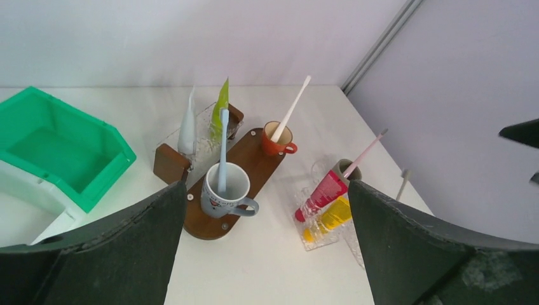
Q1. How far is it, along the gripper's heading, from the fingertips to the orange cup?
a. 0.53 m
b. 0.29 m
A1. b

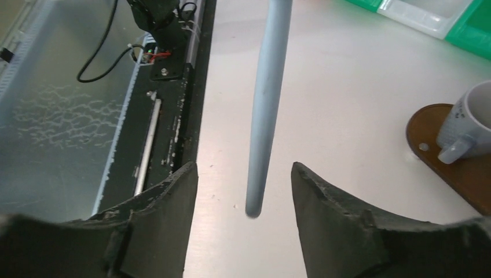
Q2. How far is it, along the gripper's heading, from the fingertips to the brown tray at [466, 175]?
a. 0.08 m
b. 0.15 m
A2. a

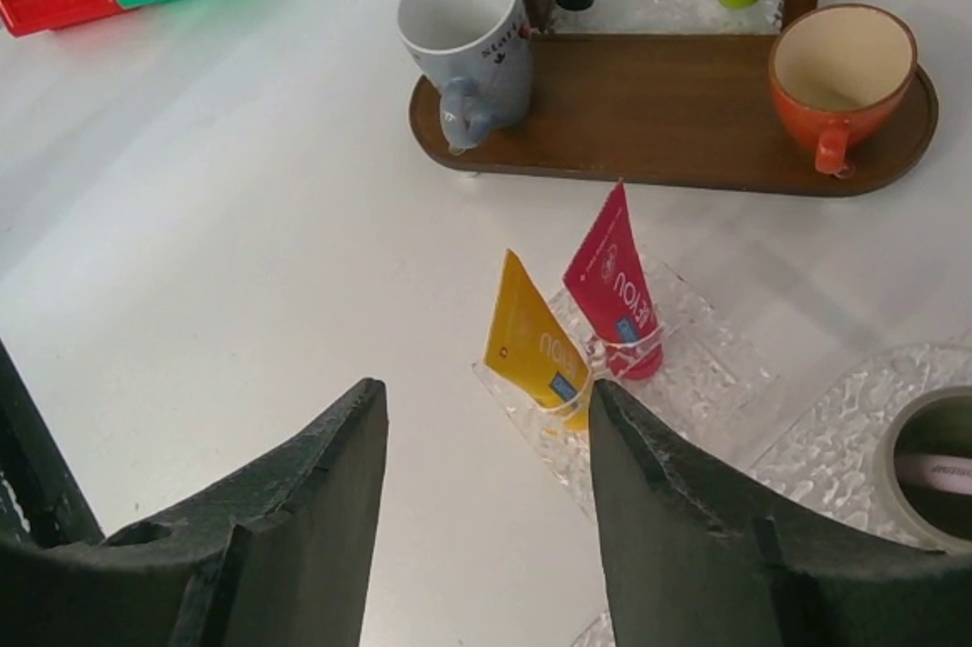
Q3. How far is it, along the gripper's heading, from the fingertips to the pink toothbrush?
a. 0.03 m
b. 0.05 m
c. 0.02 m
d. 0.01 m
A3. b

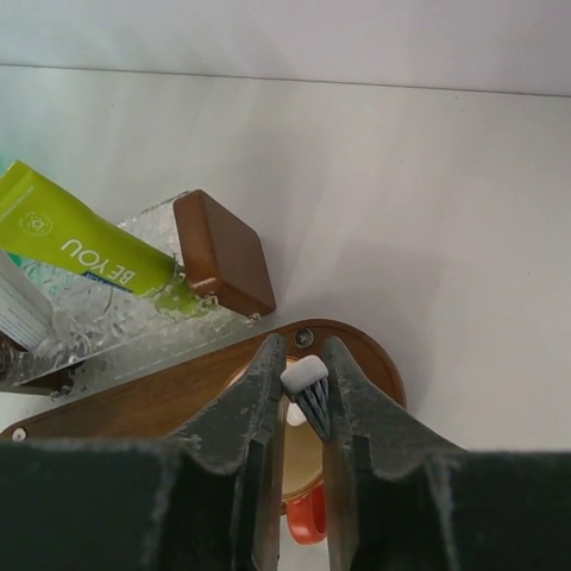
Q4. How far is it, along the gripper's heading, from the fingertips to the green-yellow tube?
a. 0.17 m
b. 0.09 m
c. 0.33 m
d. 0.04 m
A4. b

